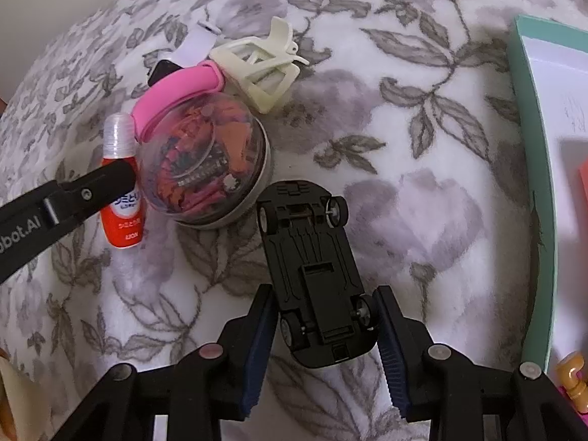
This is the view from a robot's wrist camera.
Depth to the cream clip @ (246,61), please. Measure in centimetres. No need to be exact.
16cm.
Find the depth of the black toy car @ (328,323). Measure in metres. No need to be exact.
Somewhere near 0.10m.
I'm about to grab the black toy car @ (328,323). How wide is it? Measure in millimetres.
Best guess: 31mm.
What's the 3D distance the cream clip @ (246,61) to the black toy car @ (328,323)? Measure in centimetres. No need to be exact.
My estimate is 14cm.
